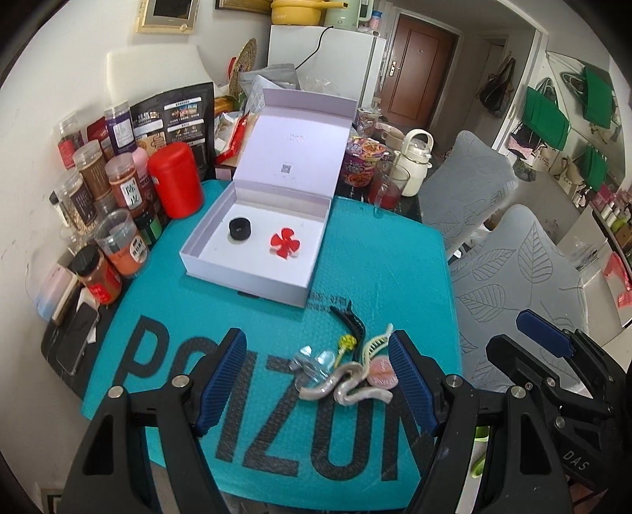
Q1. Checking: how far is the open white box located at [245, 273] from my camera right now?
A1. About 35.2 centimeters

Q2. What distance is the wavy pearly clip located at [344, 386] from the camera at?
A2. About 28.9 centimeters

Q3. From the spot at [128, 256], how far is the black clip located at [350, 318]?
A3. About 40.1 centimeters

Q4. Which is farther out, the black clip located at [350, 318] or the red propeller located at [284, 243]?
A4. The red propeller

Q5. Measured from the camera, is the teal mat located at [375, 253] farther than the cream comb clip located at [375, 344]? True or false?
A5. True

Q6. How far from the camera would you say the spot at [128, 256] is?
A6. About 33.8 centimeters

